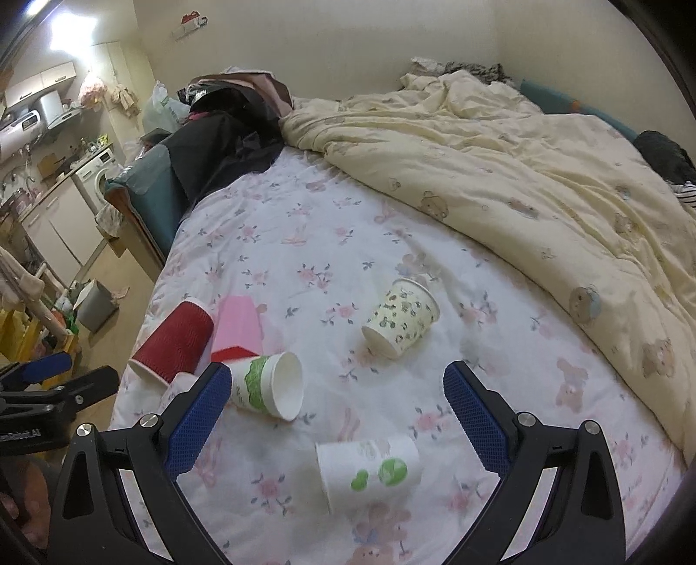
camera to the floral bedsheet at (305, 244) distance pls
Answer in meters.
0.455
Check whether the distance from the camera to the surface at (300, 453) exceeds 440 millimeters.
no
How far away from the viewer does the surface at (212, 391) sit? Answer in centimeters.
9.6
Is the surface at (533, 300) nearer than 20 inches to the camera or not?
yes
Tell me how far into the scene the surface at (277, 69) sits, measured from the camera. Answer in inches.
42.1
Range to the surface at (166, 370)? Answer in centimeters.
25.4
